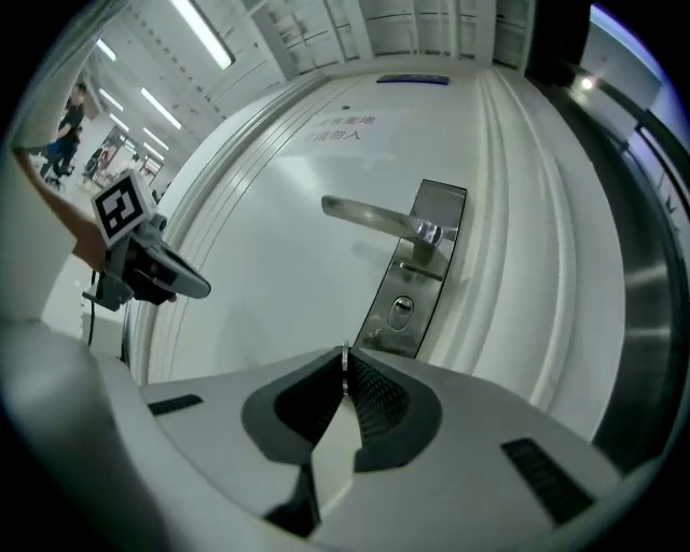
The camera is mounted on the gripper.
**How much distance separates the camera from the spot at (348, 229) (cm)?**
24.3

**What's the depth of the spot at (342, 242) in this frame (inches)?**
9.4

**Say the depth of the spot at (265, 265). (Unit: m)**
0.275

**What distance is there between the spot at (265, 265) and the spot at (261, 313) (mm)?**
84

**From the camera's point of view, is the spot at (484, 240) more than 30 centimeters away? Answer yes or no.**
no

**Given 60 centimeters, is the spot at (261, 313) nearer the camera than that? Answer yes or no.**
yes

